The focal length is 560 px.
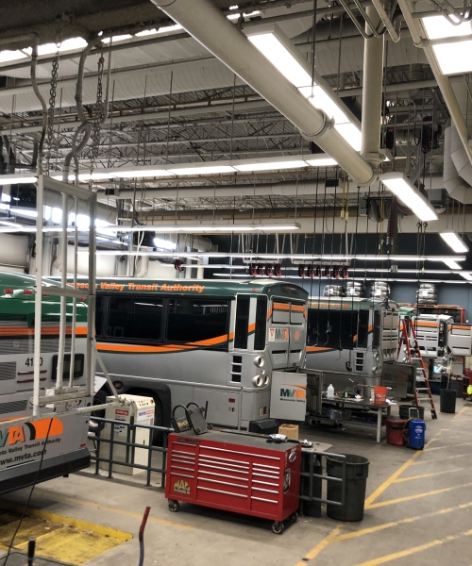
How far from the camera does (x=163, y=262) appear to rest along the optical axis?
88.1 ft

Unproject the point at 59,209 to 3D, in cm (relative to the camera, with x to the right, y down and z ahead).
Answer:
(-527, -219, 1688)

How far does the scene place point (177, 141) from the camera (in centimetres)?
1405

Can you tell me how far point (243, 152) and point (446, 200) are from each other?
6.44 m

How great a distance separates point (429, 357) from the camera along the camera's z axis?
19.8 m

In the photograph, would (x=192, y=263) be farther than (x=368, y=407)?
Yes

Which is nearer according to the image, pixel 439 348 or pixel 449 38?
pixel 449 38

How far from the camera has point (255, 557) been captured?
17.8 ft

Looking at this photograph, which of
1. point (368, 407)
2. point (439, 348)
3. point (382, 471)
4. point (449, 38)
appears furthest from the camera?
point (439, 348)

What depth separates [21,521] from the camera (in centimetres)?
546

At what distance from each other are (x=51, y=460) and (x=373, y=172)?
216 inches

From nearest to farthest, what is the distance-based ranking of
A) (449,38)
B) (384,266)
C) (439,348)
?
(449,38) → (439,348) → (384,266)

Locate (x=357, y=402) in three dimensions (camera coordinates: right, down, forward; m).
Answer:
(2.40, 2.37, 11.17)

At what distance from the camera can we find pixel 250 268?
66.0 ft

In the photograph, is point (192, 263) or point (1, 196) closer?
point (1, 196)

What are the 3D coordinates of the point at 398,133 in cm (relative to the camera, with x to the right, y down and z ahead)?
(346, -318, 1200)

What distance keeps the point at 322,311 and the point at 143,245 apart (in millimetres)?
9447

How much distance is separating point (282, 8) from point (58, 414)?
5.76 m

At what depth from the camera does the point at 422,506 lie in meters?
7.41

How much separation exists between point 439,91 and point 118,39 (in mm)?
5816

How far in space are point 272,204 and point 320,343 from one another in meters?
8.69

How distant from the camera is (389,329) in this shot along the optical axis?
1466 centimetres

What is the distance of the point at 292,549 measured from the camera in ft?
18.5
